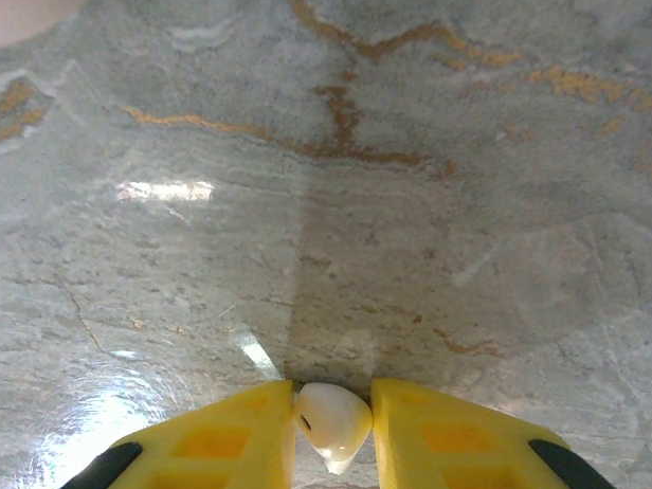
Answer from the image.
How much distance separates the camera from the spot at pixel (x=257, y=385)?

The estimated depth of the spot at pixel (x=257, y=385) from the camera is 9.3cm.

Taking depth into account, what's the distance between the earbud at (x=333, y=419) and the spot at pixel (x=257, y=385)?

The earbud at (x=333, y=419) and the spot at pixel (x=257, y=385) sit about 1.9cm from each other.

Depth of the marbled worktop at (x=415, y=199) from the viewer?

Seen from the camera, the marbled worktop at (x=415, y=199) lies at a depth of 6.4cm.

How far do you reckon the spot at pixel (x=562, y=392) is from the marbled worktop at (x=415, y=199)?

Between the spot at pixel (x=562, y=392) and the marbled worktop at (x=415, y=199), the distance is 6.0cm.

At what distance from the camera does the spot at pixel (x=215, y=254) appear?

Seen from the camera, the spot at pixel (x=215, y=254) lies at a depth of 7.2cm.

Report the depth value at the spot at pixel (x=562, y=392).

Measured from the camera, the spot at pixel (x=562, y=392) is 8.9cm away.

